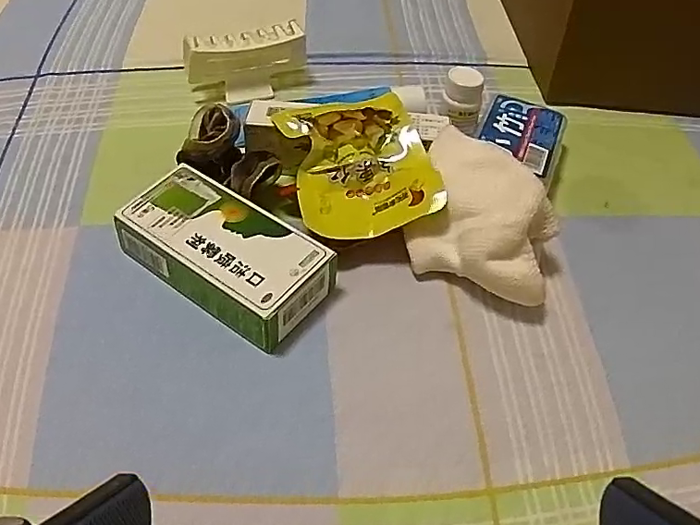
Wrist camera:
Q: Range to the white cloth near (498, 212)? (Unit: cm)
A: 35.3 cm
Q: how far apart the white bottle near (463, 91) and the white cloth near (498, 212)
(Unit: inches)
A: 4.9 in
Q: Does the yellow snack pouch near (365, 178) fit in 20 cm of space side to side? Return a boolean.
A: True
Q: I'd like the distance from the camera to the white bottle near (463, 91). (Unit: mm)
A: 433 mm
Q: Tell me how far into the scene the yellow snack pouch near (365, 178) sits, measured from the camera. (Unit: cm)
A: 38.1 cm
